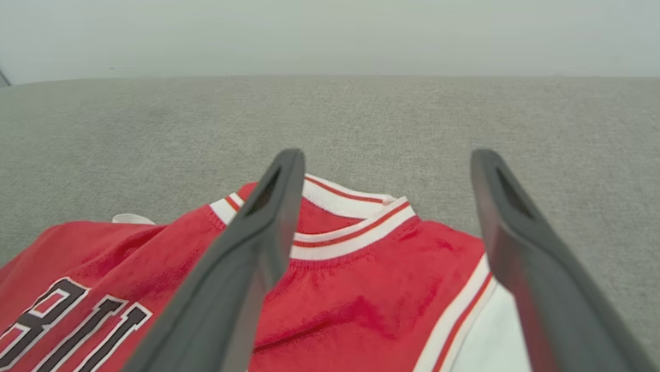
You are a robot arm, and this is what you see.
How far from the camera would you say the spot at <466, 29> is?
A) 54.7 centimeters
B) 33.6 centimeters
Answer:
A
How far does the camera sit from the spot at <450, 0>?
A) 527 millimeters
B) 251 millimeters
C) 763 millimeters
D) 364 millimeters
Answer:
A
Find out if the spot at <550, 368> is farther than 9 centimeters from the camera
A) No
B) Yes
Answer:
A
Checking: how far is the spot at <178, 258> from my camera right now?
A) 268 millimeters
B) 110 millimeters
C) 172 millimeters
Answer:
A
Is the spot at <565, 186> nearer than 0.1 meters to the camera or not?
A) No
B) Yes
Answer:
A
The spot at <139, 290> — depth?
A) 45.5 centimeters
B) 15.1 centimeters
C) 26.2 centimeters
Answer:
C
